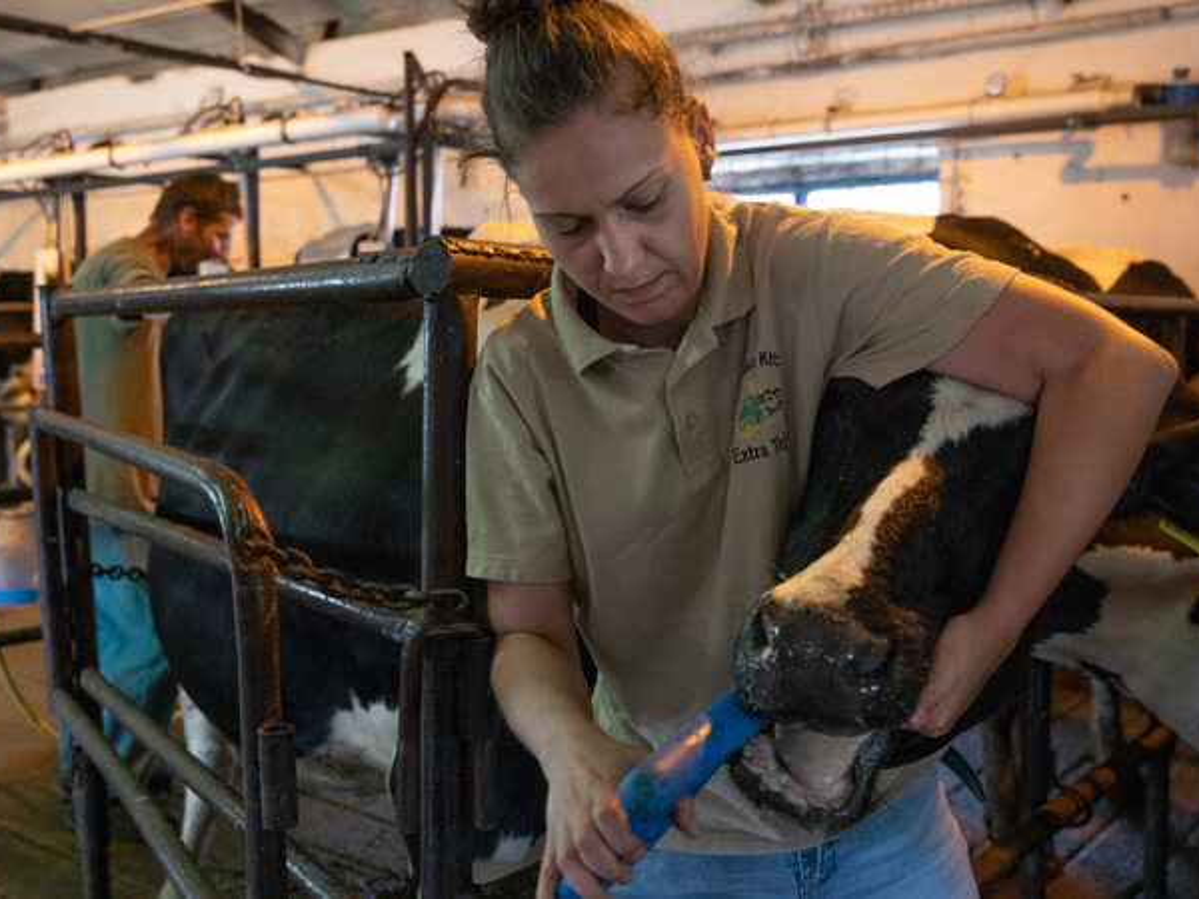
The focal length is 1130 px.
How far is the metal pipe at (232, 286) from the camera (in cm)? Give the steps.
Opposite edges: (51, 311), (410, 273)
Actual size ≈ 38.0 cm
Size in pixels = sqrt((410 - 51)^2 + (311 - 273)^2) = 361 px
Distance = focal length * actual size / size in pixels = 1130 * 38.0 / 361 = 118.9 cm
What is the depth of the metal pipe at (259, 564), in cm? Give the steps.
Opposite edges: (71, 494), (412, 624)
Actual size ≈ 39.9 cm
Size in pixels = sqrt((412 - 71)^2 + (624 - 494)^2) = 365 px
Distance = focal length * actual size / size in pixels = 1130 * 39.9 / 365 = 123.5 cm
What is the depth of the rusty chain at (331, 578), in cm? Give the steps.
Opposite edges: (242, 542), (419, 605)
Actual size ≈ 17.7 cm
Size in pixels = sqrt((419 - 242)^2 + (605 - 542)^2) = 188 px
Distance = focal length * actual size / size in pixels = 1130 * 17.7 / 188 = 106.4 cm
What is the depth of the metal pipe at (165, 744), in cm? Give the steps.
Opposite edges: (80, 678), (244, 818)
Actual size ≈ 26.4 cm
Size in pixels = sqrt((244 - 80)^2 + (818 - 678)^2) = 216 px
Distance = focal length * actual size / size in pixels = 1130 * 26.4 / 216 = 138.1 cm
